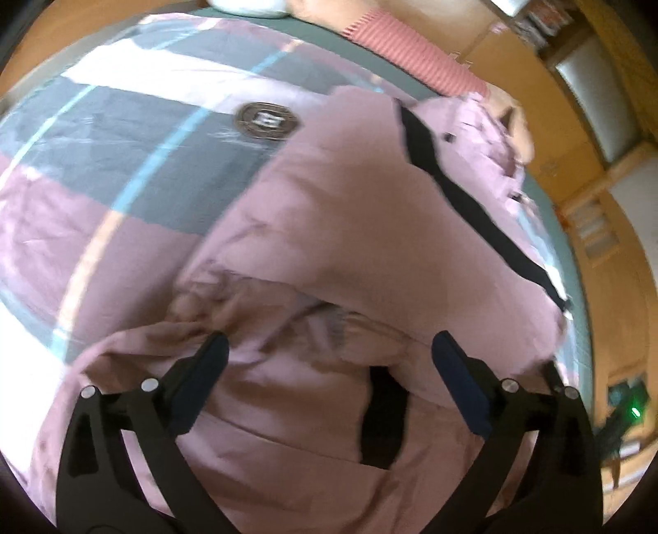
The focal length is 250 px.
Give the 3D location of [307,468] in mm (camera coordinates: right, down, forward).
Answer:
(-11, 105, 95)

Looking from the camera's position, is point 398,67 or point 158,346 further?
point 398,67

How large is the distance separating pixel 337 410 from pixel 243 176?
193mm

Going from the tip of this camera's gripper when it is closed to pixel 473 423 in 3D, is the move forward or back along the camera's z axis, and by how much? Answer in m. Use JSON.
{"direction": "back", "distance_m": 0.068}

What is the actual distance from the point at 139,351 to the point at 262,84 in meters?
0.338

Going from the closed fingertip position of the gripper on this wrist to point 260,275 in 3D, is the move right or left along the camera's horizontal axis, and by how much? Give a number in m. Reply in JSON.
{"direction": "left", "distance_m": 0.035}

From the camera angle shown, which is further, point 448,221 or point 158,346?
point 448,221

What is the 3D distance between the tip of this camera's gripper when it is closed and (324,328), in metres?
0.023

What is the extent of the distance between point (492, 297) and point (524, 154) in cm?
92.2

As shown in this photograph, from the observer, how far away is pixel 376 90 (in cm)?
41.0

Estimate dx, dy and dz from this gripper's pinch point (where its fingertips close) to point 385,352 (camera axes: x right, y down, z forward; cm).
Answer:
(3.4, 2.0, 1.2)

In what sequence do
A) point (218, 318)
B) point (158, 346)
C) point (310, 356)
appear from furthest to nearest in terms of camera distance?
1. point (310, 356)
2. point (218, 318)
3. point (158, 346)

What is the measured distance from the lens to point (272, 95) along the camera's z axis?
0.271m

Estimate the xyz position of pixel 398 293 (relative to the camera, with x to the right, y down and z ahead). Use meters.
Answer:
(0.038, 0.017, 0.135)

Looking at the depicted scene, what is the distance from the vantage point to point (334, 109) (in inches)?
7.93

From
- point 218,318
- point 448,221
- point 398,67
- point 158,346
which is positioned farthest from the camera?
point 398,67

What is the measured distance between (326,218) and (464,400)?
109 mm

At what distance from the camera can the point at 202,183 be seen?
18.4 cm

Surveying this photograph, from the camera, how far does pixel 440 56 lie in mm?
577

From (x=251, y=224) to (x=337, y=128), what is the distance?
0.106 metres

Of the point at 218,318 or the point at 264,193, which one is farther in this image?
the point at 264,193

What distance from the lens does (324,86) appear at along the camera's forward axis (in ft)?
1.101

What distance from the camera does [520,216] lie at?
0.492 m

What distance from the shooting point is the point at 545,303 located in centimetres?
19.8

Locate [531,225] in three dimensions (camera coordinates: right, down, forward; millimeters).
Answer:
(543, -96, 517)

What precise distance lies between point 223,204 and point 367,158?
115 millimetres

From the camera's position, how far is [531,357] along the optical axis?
0.168 m
